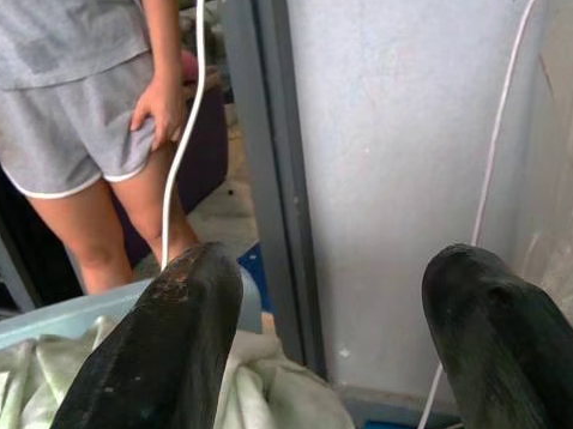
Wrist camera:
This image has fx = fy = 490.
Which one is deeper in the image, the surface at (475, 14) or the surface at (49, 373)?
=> Probably the surface at (475, 14).
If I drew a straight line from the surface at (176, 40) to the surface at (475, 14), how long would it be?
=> ~48.8 centimetres
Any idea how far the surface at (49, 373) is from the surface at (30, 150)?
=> 71.2 centimetres or so.
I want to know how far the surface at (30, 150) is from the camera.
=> It's roughly 88.1 centimetres from the lens.
